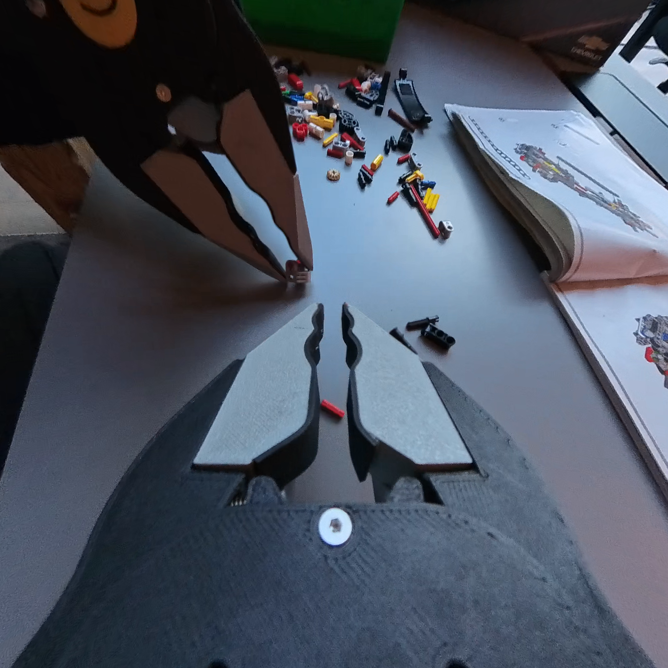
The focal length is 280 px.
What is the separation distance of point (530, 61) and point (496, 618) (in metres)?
0.669

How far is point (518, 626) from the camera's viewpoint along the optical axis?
3.9 cm

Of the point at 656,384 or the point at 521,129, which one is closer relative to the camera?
the point at 656,384

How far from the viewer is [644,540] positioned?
0.159 m

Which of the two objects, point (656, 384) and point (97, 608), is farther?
point (656, 384)

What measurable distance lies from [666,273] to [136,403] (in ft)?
1.372

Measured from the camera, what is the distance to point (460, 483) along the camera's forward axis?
0.199ft

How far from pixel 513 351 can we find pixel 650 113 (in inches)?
19.68

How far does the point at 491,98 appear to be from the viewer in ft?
1.211

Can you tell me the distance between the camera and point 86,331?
0.176 metres

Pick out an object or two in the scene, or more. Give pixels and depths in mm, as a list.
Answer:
- red pin (332,409): 168 mm

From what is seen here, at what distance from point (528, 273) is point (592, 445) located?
0.137m

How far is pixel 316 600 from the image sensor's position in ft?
0.136

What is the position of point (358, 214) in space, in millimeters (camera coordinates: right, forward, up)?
(22, 248, 106)

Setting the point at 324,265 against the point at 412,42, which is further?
the point at 412,42

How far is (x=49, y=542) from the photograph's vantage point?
131mm

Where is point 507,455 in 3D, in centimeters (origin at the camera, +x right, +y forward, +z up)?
(4.1, 6.6, -2.9)

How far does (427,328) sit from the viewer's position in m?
0.198
